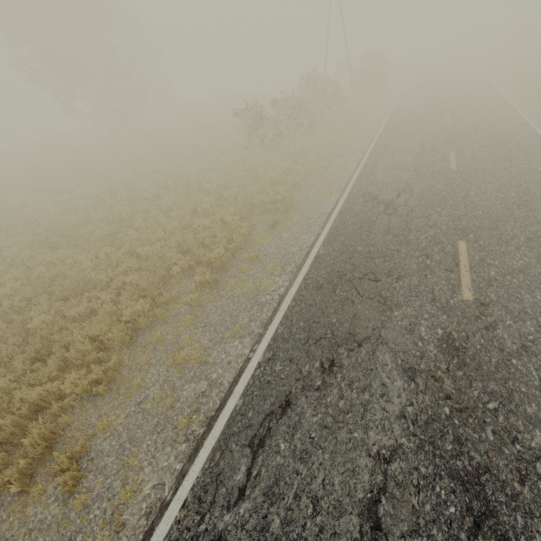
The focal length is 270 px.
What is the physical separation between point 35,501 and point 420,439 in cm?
584

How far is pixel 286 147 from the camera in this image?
1709 cm

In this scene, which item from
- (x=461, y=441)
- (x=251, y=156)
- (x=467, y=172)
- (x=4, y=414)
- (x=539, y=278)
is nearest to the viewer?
(x=461, y=441)

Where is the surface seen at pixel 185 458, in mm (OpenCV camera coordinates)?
(-1343, 2974, 4277)

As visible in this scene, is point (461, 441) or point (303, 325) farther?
point (303, 325)

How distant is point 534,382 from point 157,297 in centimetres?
789

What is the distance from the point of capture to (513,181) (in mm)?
9156

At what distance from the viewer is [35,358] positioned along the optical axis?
6.55m

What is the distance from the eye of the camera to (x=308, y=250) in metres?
8.11

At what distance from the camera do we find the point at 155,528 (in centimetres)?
359

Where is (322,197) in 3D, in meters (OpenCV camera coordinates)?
(2.11, -2.97, 10.99)

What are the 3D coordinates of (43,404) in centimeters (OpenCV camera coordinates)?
(-445, 263, 531)

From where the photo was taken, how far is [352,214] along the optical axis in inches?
361

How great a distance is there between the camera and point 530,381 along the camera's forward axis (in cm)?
417

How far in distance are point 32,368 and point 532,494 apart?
29.9ft

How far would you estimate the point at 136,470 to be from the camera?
4.29m

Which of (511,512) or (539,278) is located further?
(539,278)

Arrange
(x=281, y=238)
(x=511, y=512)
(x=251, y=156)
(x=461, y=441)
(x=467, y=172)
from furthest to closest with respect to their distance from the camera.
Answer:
(x=251, y=156), (x=467, y=172), (x=281, y=238), (x=461, y=441), (x=511, y=512)

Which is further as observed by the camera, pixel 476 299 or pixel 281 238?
pixel 281 238

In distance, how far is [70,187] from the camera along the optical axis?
16984 millimetres

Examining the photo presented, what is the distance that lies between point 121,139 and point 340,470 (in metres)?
33.2
